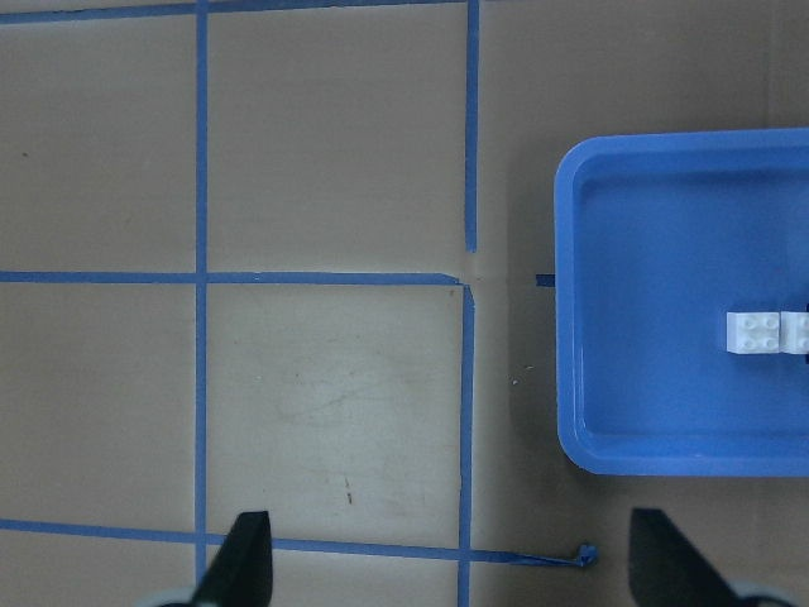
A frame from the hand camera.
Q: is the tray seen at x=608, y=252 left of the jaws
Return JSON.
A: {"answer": false}
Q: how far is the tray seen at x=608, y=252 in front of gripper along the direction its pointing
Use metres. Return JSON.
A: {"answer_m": 0.337}
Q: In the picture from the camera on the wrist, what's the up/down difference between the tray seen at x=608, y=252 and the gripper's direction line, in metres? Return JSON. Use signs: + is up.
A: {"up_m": 0.065}
